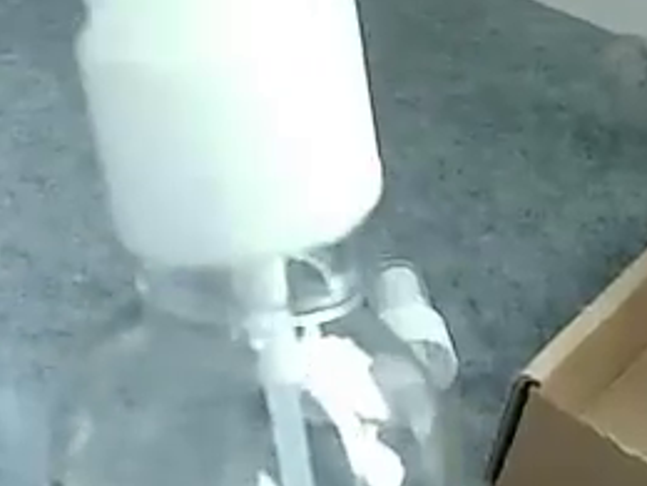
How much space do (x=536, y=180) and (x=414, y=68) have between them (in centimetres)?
8.4

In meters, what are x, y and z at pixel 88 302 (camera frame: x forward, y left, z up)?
(0.331, 0.070, -0.018)

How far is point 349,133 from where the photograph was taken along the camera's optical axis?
9.1 centimetres

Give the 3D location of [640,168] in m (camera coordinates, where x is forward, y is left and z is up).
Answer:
(0.422, -0.116, 0.027)

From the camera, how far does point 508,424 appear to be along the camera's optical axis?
0.274 m

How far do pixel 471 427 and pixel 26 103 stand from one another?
0.692ft

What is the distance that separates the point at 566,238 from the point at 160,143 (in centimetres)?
31.4

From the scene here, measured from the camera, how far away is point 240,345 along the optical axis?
9.4cm

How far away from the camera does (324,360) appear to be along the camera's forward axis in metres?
0.097

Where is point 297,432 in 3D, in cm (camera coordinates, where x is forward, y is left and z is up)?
(9.7, 0.2, -1.6)

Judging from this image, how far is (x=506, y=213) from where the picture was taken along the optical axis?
391 mm

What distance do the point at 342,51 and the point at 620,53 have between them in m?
0.427

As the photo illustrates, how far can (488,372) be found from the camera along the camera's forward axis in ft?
1.072

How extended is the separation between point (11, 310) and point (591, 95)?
25.3 cm

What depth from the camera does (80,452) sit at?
10.4cm

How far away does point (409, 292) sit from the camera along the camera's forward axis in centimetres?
32.3

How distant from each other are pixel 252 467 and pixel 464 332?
248 mm

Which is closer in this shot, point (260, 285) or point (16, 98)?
point (260, 285)

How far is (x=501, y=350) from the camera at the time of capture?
1.100 ft
